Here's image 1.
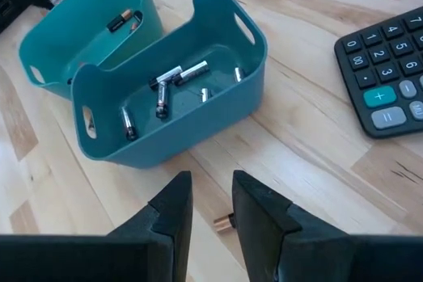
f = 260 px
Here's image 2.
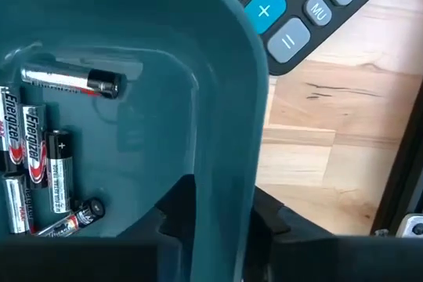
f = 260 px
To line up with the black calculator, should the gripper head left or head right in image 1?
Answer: right
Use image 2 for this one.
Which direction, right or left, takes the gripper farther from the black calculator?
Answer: left
